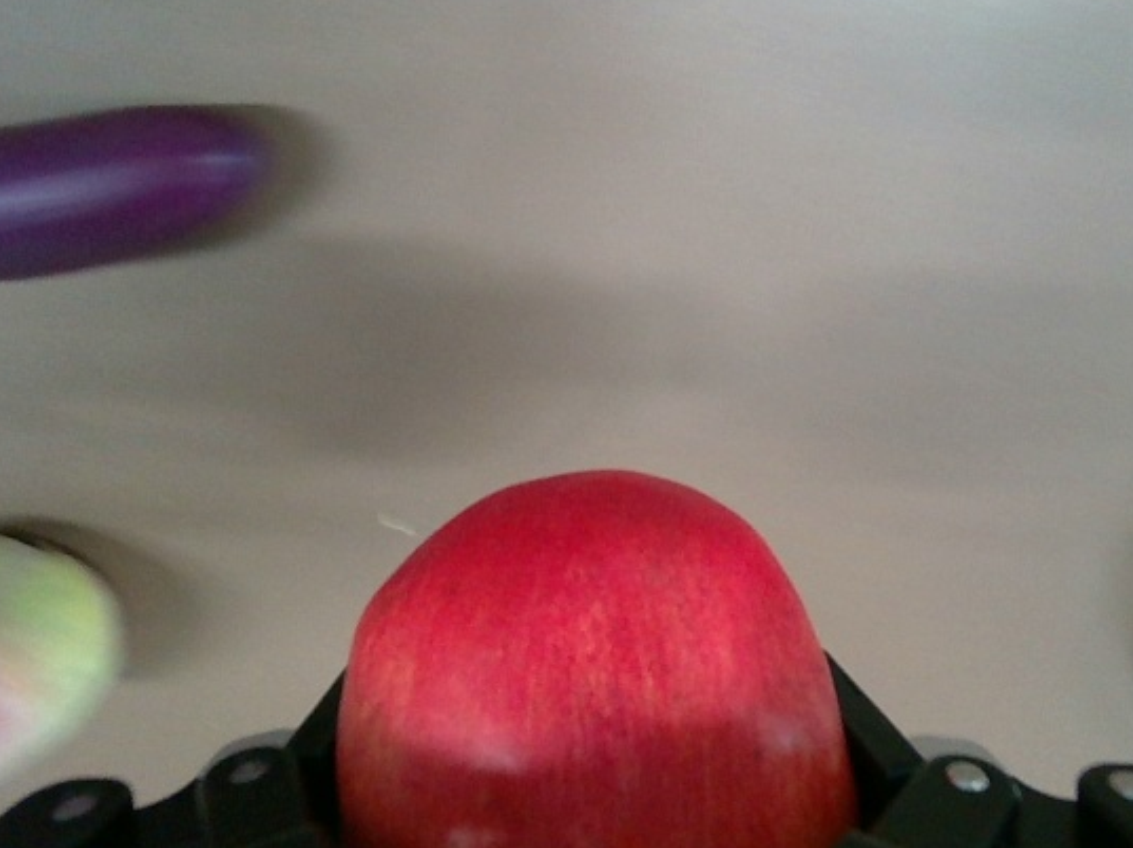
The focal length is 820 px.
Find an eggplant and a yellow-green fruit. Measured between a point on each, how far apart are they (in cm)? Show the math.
Eggplant: at (104, 190), depth ≈ 21.3 cm
Yellow-green fruit: at (30, 646), depth ≈ 26.5 cm
Offset in the image plane ≈ 15.1 cm
Depth offset = 26.5 − 21.3 = 5.2 cm
Straight-line distance = √(offset in the image plane² + depth offset²) = √(15.1² + 5.2²) = 16.0 cm
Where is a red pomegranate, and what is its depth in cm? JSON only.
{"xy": [593, 680], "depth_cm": 10.4}
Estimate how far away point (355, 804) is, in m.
0.106
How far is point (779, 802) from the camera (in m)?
0.102
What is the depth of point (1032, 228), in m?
0.269
